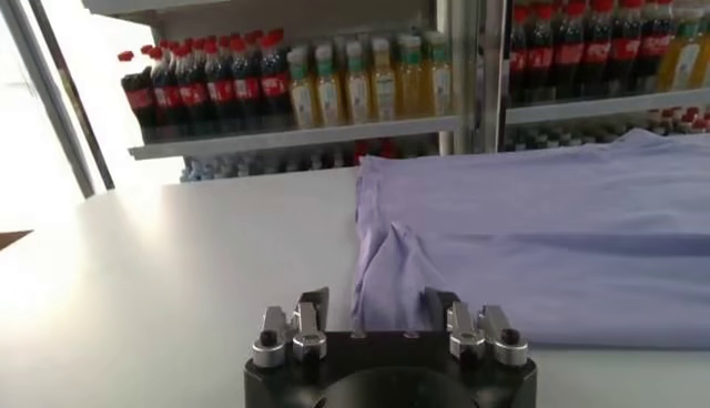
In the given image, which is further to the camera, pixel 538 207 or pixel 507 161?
pixel 507 161

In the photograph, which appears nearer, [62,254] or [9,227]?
[62,254]

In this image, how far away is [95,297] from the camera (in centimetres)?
27.1

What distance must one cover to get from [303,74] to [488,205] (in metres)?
0.72

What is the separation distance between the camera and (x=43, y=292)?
28.1 cm

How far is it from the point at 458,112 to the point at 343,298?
32.23 inches

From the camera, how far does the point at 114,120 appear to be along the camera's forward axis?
154.7 centimetres

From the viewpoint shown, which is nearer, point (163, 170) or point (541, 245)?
point (541, 245)

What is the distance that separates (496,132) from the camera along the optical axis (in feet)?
2.88

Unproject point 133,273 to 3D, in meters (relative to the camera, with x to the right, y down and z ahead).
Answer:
(-0.184, 0.054, 0.296)

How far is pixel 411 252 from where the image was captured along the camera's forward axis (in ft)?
0.93

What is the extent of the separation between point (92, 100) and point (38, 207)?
0.69 meters

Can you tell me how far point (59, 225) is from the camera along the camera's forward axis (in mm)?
388

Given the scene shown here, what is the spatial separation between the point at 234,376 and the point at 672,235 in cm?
31.9

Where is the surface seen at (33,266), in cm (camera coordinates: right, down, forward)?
(-28.5, 5.2, 31.6)

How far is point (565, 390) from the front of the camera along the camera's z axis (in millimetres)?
179

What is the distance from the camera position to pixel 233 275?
0.930 feet

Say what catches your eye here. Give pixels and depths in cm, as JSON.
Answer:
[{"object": "shirt", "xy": [388, 272], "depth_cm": 26.2}]
